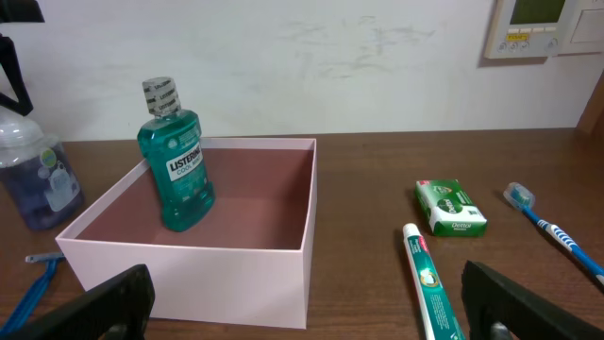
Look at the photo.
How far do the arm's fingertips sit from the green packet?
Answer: 30.2 cm in a straight line.
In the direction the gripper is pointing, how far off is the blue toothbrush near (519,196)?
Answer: Roughly 27.0 cm.
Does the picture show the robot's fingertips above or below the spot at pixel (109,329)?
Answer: In the picture, the robot's fingertips are above the spot at pixel (109,329).
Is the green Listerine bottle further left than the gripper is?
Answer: yes
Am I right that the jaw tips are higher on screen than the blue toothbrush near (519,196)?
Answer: No.
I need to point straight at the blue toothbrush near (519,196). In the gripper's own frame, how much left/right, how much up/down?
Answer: You'd move 28.1 cm right and 12.3 cm down.
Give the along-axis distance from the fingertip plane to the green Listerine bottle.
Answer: Around 23.2 cm forward.
